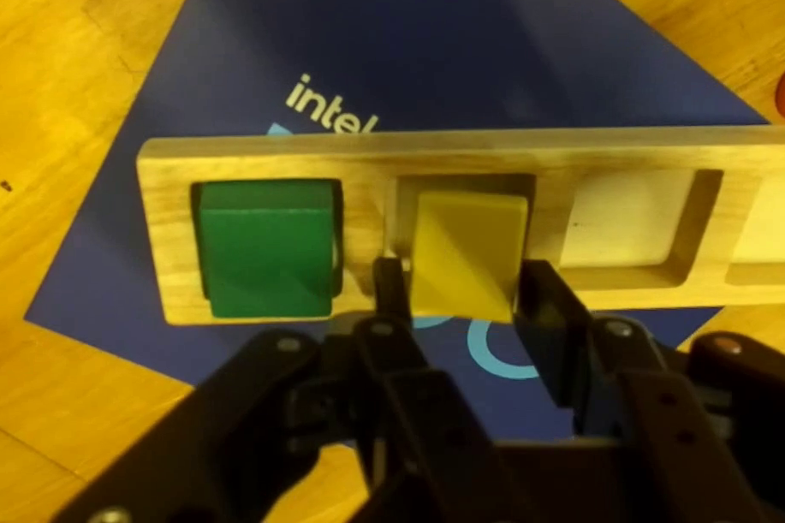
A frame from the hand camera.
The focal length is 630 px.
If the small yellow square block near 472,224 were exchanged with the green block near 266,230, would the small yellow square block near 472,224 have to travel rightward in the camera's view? no
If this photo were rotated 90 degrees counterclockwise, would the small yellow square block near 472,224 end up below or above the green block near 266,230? above
